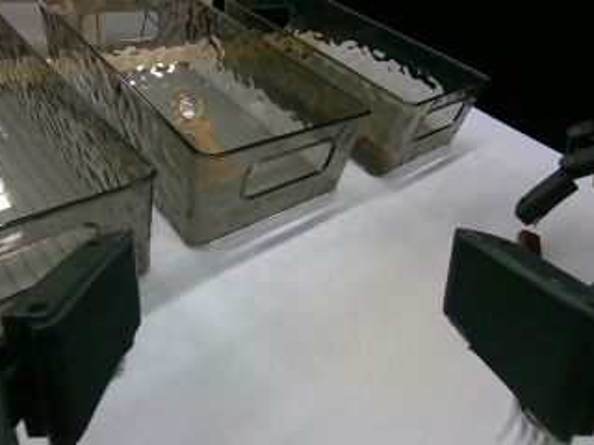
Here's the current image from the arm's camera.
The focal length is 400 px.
[INFO] true distance point (25,71) to point (197,197): 18 cm
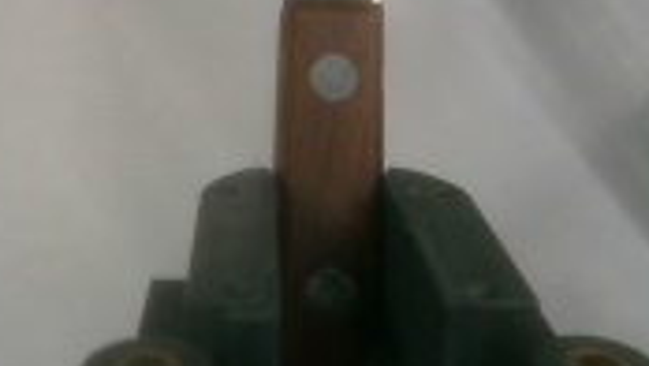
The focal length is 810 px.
[INFO] true distance point (31,61) to point (535,162): 12 cm
